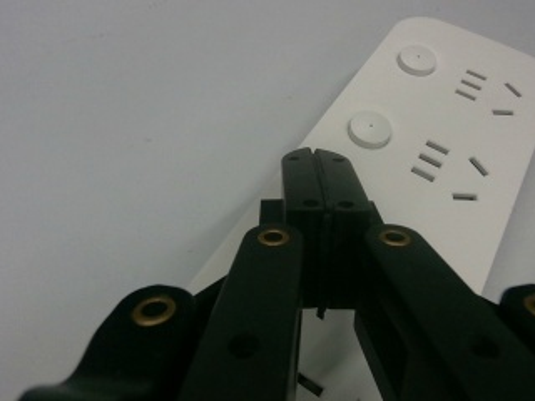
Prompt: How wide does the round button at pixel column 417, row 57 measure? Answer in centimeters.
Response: 1.4 cm

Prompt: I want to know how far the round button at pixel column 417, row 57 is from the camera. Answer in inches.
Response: 5.5 in

